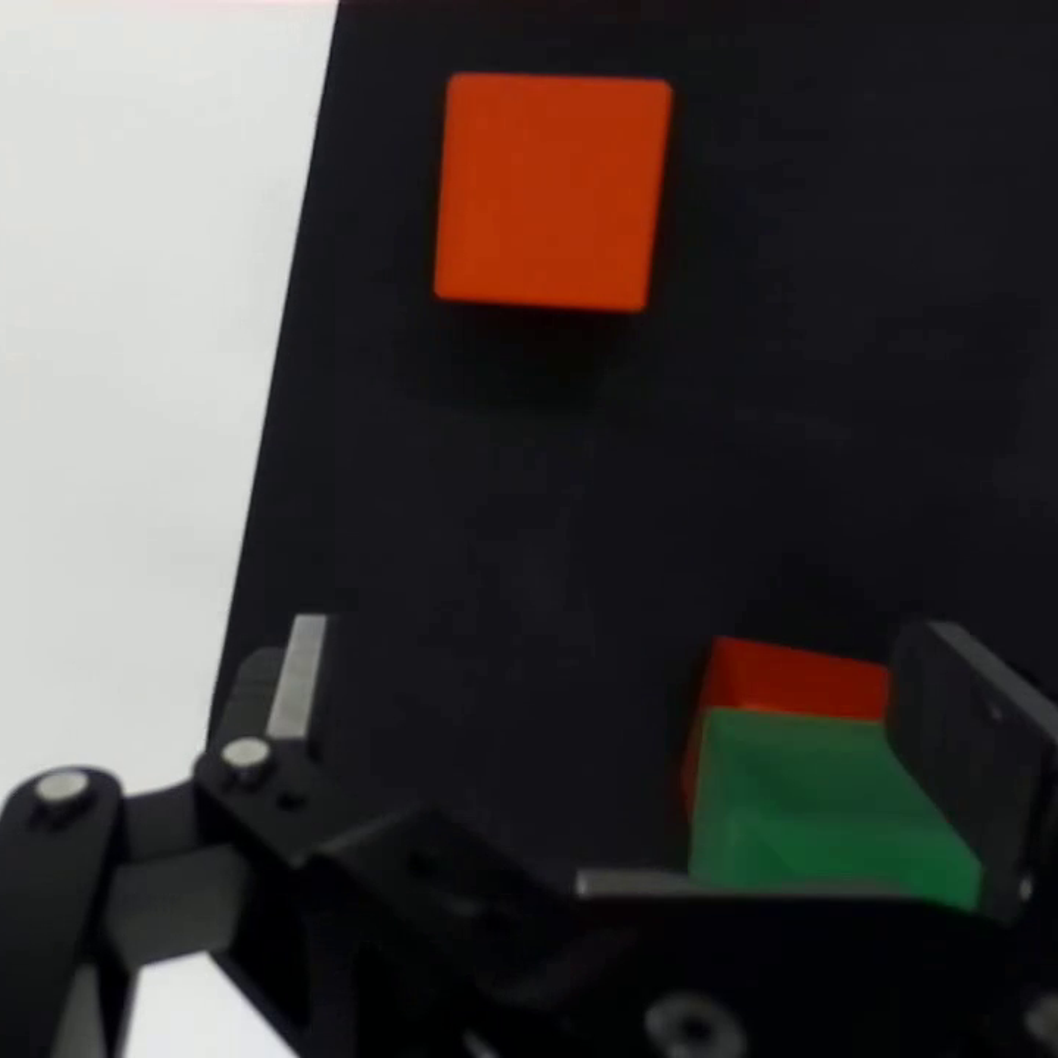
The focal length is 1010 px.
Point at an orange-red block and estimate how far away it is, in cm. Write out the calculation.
Pixel: (550, 137)
Opposite edges: (544, 306), (560, 76)
Size in pixels = √((560 - 544)² + (306 - 76)²) = 231 px
True size ≈ 4.9 cm
Distance = focal length × true size / size in pixels = 1010 × 4.9 / 231 = 21.4 cm
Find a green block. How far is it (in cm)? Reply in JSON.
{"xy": [817, 817], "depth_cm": 20.3}
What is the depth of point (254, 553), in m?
0.320
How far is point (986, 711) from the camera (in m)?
0.132
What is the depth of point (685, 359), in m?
0.281
